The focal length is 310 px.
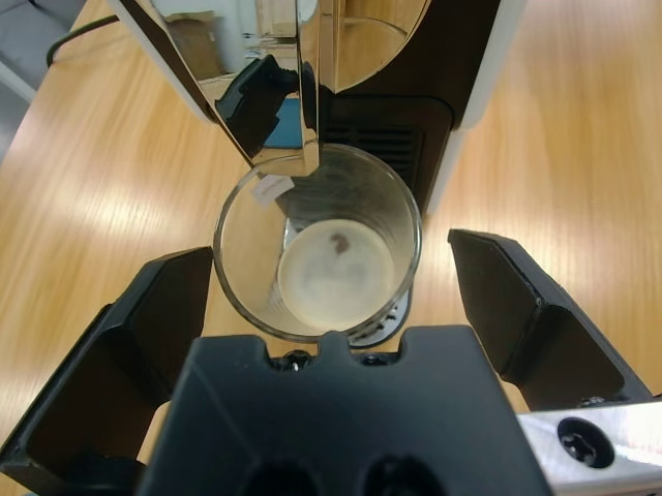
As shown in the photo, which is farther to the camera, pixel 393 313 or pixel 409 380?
pixel 393 313

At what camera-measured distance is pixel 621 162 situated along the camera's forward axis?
0.664 feet

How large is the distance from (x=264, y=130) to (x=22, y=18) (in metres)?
2.836

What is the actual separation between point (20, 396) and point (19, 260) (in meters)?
0.112

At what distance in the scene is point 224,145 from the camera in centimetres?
25.5

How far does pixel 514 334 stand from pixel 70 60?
18.57 inches

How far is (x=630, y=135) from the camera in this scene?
206 mm

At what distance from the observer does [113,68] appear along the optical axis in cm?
30.1

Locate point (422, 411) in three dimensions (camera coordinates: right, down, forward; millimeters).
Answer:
(13, 22, 46)

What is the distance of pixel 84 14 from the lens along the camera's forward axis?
0.337 m

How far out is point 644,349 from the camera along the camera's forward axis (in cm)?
17.1

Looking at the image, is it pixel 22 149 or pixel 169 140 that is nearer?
pixel 169 140

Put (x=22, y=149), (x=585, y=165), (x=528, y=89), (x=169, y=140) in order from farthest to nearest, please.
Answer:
(x=22, y=149) → (x=169, y=140) → (x=528, y=89) → (x=585, y=165)

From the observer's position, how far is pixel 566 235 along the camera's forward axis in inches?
7.69

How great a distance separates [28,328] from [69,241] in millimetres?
74

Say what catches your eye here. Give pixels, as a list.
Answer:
- clear tumbler (317, 243)
- coffee (336, 274)

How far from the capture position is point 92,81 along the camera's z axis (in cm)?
30.1

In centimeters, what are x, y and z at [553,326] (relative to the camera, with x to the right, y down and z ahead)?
(5.3, 1.4, 7.5)
